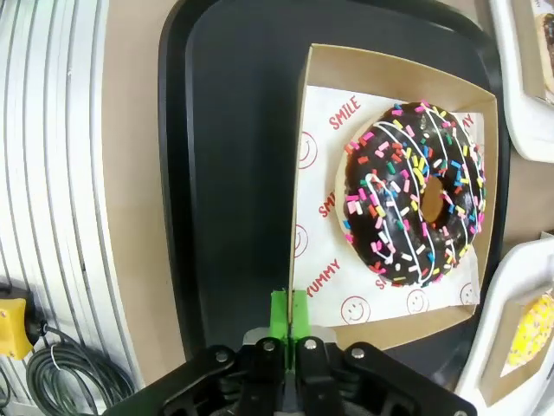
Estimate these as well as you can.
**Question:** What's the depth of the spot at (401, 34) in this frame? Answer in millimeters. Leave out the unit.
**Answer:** 186

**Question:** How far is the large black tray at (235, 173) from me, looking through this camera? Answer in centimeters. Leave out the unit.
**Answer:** 18.4

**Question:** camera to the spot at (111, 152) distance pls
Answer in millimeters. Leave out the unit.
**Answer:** 166

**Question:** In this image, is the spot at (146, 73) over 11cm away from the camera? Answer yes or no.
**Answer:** yes

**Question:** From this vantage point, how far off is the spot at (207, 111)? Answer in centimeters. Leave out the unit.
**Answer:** 17.4

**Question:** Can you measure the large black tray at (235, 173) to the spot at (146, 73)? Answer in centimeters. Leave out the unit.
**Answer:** 8.2

